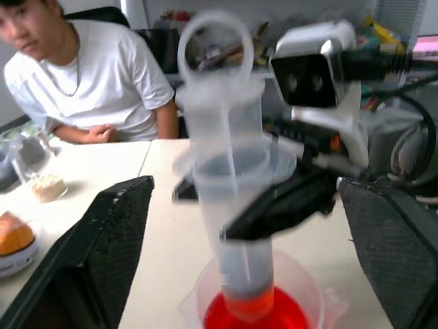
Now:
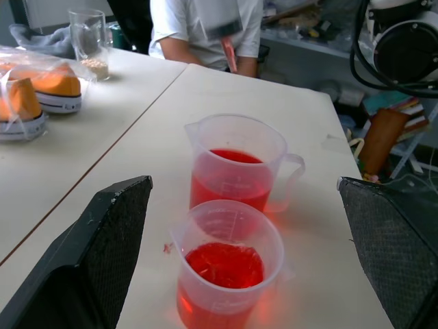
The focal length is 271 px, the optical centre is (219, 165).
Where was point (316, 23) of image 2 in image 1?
[262, 52]
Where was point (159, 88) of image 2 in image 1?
hidden
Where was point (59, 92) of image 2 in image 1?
[5, 250]
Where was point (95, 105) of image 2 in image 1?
[57, 239]
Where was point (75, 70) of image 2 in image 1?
[21, 212]
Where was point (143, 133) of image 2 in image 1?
hidden
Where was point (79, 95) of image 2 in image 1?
[31, 241]
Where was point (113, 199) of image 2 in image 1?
on the gripper
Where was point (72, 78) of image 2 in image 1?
[19, 228]
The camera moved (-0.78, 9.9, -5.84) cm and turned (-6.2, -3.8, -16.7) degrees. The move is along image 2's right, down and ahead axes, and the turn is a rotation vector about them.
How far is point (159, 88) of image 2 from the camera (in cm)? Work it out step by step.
In image 1: hidden, so can't triangulate
Depth by eye ≈ 56.2 cm
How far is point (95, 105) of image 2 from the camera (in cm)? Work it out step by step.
In image 1: (57, 239)
Lens distortion: small
With the camera's turn undone = (57, 239) rotated by (6.2, 3.8, 16.7) degrees = (73, 162)
Parallax in y = 162 - 105 = 57 px
Pixels from centre = 162 - 165 = -3 px
Depth = (focal length × move down - pixels from centre × move ahead) / parallax = (271 × 9.9 - (-3) × (-5.84)) / 57 = (2682.9 - 17.52) / 57 = 2665.38 / 57 = 46.8 cm
